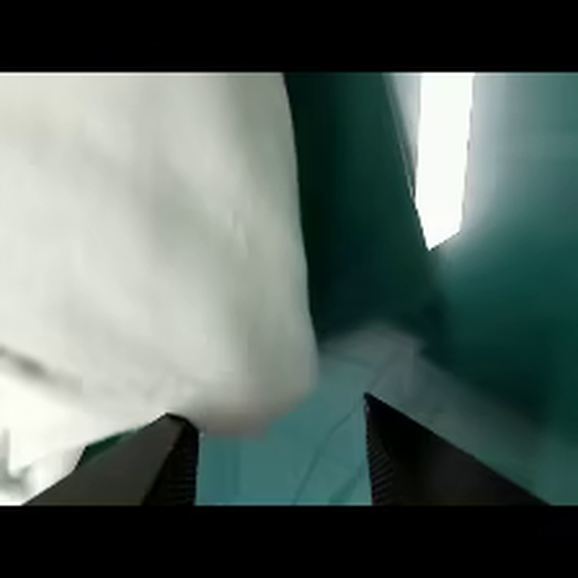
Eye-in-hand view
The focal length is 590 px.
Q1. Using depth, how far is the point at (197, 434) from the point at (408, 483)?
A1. 59 mm

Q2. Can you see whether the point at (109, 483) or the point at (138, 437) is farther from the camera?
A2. The point at (138, 437)

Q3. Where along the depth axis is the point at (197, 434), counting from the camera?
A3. 159 mm

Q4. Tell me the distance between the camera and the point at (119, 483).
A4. 114 mm

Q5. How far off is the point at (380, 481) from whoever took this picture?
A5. 148 mm

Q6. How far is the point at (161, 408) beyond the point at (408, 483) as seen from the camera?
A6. 34 mm

